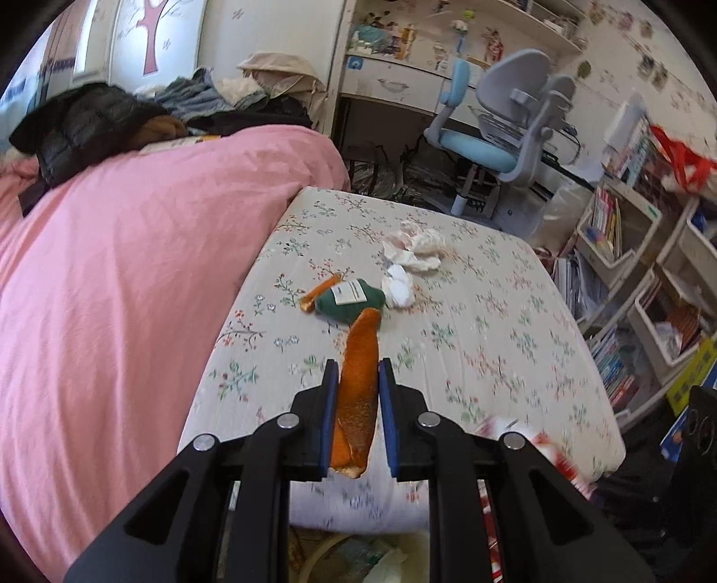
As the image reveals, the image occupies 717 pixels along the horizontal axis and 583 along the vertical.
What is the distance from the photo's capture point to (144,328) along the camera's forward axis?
0.183 meters

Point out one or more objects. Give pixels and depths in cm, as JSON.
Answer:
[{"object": "white tissue wad", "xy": [399, 289], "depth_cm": 30.2}, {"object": "floral bed cover", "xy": [493, 323], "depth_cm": 32.0}, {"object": "bigger crumpled tissue", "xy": [415, 247], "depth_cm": 35.6}, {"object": "dark green wrapper", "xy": [350, 298], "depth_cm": 26.6}, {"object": "orange peel strip", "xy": [357, 395], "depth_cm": 10.4}]

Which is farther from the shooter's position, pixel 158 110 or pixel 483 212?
pixel 483 212

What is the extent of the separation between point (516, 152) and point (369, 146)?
0.996 m

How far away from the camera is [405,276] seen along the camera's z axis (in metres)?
0.316

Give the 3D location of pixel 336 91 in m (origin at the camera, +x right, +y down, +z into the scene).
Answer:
(-0.083, -0.802, 0.831)

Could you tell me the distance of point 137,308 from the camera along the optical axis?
186mm

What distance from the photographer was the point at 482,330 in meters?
0.307

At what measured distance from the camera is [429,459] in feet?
0.211

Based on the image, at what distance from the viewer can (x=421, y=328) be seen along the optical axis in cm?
29.2

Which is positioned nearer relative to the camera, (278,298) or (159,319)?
(159,319)

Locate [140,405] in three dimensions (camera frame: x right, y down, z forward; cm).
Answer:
(-16.7, 8.0, 15.1)

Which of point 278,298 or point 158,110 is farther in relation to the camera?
point 158,110

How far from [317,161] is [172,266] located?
463 millimetres

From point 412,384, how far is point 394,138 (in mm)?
1616

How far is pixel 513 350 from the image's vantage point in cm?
29.2

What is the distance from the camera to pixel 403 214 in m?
0.471

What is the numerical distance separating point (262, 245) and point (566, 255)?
107.5 cm
